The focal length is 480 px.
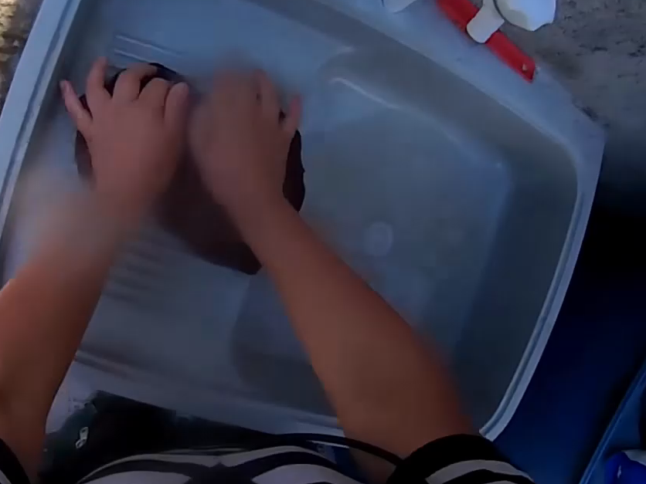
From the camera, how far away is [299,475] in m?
0.288

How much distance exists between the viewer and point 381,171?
0.778 m

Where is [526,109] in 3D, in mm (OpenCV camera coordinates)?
(310, -184, 638)

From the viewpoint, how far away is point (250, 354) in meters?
0.545

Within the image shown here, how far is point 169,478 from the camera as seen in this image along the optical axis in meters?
0.261

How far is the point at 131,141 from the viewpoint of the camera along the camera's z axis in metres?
0.386

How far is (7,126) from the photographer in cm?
39.0

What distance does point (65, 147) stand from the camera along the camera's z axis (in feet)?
1.465

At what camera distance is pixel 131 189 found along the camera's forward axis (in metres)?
0.386

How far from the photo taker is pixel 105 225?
0.364m

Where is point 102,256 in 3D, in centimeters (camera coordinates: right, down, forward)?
(-18.1, 1.3, 36.4)
